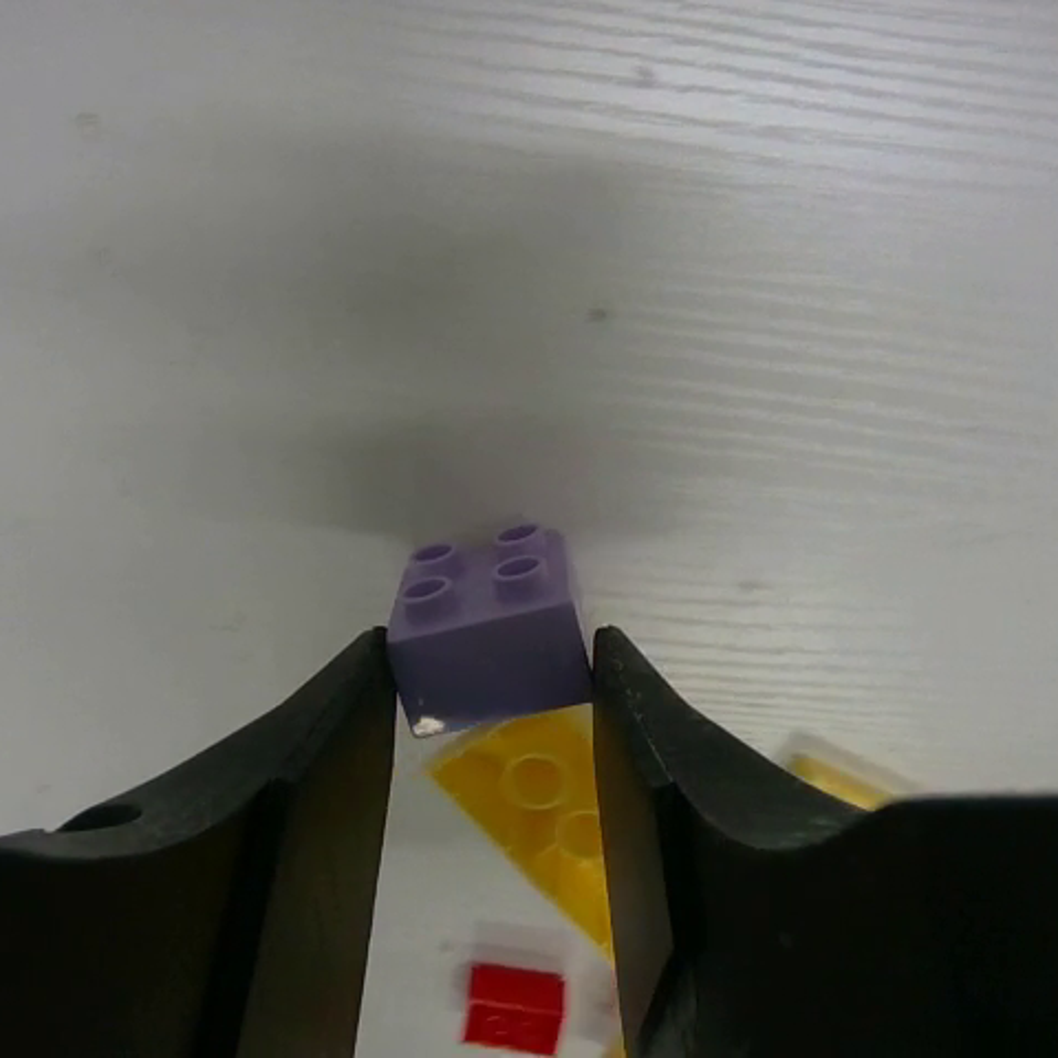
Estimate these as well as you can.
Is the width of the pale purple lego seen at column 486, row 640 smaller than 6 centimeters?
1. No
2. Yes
2.
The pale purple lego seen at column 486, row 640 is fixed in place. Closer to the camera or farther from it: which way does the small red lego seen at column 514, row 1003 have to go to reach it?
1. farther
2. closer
2.
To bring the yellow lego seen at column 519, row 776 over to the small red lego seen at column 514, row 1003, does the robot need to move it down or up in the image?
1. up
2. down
2.
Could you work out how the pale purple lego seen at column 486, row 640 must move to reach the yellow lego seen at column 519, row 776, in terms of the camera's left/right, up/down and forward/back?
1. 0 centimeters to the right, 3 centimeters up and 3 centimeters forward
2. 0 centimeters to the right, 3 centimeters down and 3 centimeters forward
2.
